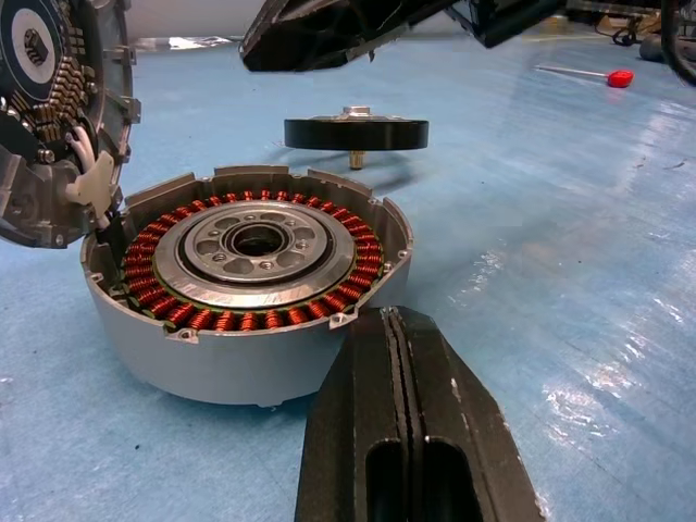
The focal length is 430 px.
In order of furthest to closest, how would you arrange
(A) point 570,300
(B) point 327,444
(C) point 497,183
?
(C) point 497,183, (A) point 570,300, (B) point 327,444

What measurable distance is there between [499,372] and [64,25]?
16.1 cm

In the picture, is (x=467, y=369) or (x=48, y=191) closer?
(x=467, y=369)

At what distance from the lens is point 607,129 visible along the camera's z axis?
39.0 centimetres

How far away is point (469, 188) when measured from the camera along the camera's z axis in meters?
0.260

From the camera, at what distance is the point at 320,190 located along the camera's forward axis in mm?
166

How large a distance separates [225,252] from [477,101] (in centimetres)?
38.6

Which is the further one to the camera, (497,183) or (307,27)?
(497,183)

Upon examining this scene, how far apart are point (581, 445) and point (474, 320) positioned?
5.4cm

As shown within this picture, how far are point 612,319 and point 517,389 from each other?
0.065 m

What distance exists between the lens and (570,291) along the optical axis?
0.597 feet

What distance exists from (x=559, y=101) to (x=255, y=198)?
42.6cm

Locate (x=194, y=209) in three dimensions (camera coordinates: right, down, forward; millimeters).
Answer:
(-56, -20, 153)

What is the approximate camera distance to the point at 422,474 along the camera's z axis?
0.199 ft

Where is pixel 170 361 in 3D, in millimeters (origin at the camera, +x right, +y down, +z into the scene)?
(-41, 22, 97)

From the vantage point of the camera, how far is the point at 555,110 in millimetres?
433

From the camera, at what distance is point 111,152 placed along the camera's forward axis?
0.433 feet

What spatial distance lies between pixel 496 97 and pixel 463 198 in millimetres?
268

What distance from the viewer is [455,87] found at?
477mm

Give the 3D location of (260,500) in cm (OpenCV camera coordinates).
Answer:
(-2.1, 5.6, 10.1)

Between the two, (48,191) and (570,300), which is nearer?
(48,191)

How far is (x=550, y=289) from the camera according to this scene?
0.597ft

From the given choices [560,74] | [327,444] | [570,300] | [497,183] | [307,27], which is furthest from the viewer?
[560,74]
